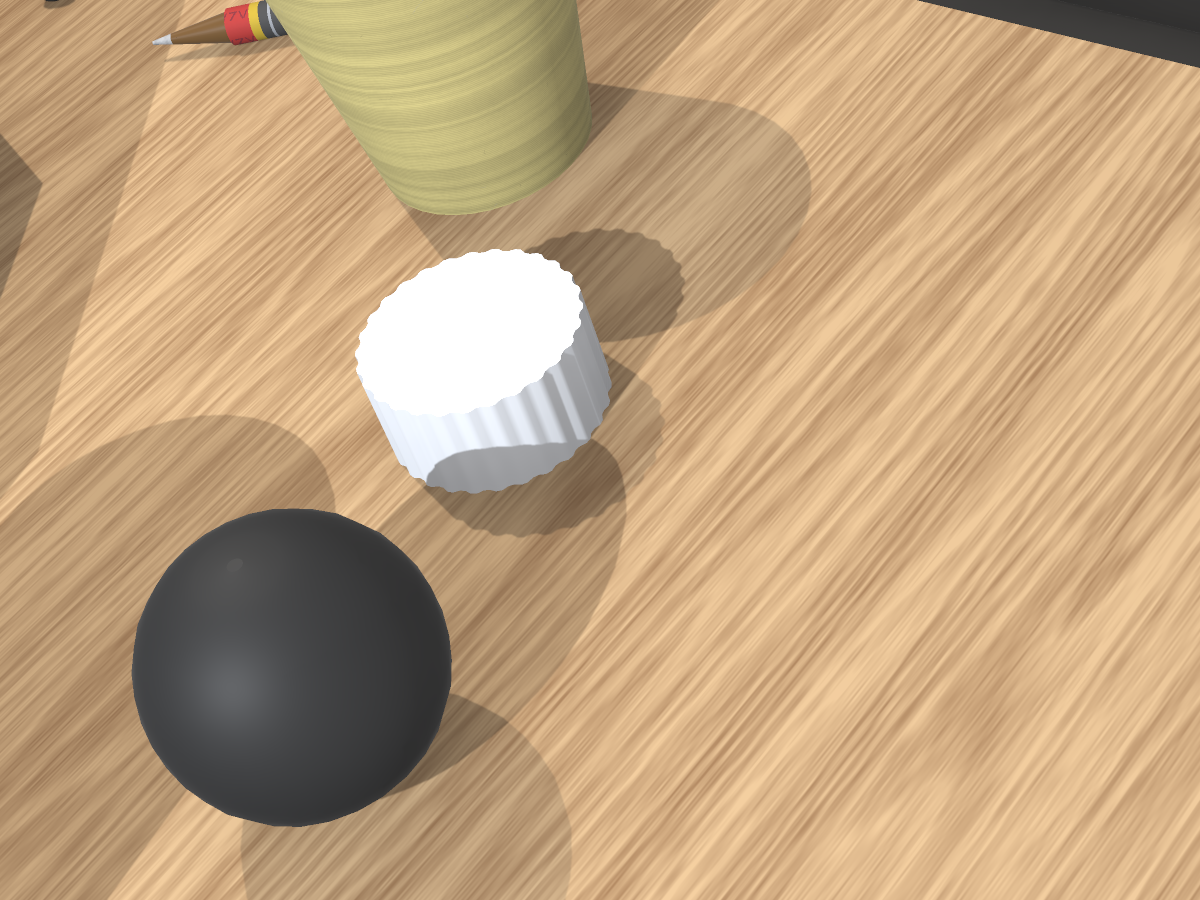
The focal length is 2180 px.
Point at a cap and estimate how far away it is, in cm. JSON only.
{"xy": [484, 370], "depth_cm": 44.1}
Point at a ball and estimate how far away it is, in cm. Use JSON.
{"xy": [291, 667], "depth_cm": 36.3}
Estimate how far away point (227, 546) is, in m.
0.376
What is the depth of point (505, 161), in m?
0.504
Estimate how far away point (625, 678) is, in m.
0.407
